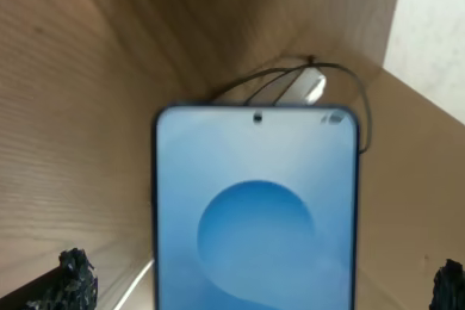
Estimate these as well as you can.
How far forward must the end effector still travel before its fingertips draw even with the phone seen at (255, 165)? around 0.051 metres
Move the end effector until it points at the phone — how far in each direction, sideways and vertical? left by 0.003 metres; up by 0.006 metres
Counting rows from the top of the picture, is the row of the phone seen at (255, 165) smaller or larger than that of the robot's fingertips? smaller
